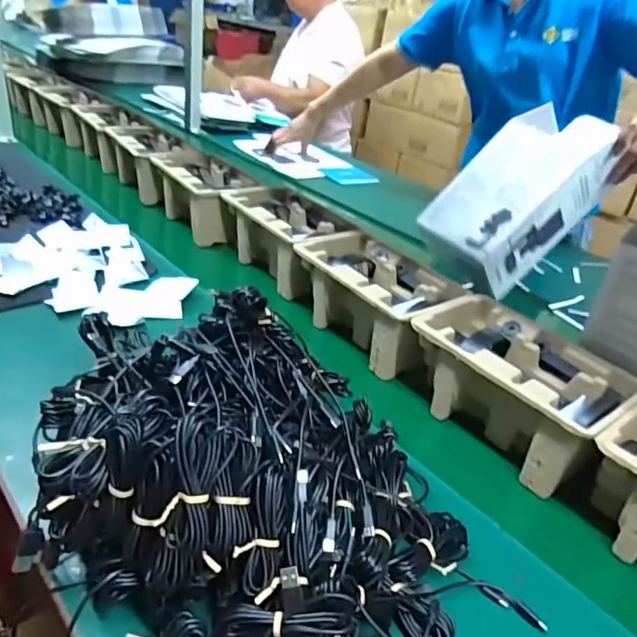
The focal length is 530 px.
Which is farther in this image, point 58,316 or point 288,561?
point 58,316

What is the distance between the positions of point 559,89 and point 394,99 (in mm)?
1224

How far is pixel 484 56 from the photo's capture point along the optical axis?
1.16 m

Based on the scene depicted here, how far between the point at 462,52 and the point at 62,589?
1.26 metres

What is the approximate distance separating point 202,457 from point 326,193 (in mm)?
1088

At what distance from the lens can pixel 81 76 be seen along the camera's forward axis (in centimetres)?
212.3

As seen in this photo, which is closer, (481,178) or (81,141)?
(481,178)

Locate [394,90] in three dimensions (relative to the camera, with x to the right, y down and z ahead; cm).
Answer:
(30.6, -92.4, 219.3)

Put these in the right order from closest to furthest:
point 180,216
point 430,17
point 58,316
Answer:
1. point 58,316
2. point 180,216
3. point 430,17

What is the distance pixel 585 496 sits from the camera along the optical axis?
1.827ft

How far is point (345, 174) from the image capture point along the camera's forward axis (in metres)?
1.48

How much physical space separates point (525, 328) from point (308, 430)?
33.6 cm

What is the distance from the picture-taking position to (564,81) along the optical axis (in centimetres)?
107.9

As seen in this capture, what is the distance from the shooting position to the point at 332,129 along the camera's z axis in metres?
2.12

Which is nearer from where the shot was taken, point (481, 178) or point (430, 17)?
point (481, 178)

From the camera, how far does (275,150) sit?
146.0 cm

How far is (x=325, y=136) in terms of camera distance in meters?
2.12

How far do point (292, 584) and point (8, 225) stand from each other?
2.737 ft

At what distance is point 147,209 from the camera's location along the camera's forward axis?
3.687ft

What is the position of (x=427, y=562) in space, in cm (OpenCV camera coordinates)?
(9.0, 20.1, 44.0)

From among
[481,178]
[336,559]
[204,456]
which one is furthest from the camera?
[481,178]

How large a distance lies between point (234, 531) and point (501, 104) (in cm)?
105.4

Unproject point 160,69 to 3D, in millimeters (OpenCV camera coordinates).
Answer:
(-680, -1072, 2307)
